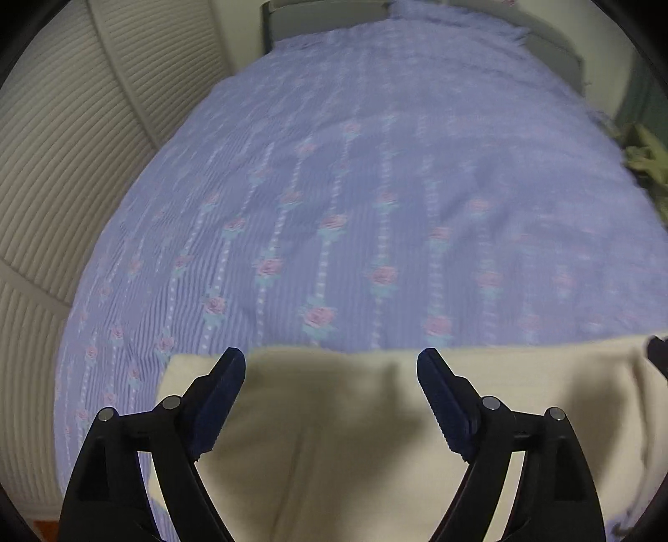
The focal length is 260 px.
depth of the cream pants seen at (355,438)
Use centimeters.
Around 14.4cm.
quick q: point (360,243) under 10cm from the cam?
Nope.
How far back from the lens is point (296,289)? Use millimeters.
Around 211mm.
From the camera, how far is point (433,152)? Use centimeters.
Around 27.4cm.
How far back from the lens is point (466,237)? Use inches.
Around 8.6in.
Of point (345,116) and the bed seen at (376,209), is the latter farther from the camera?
Nope.
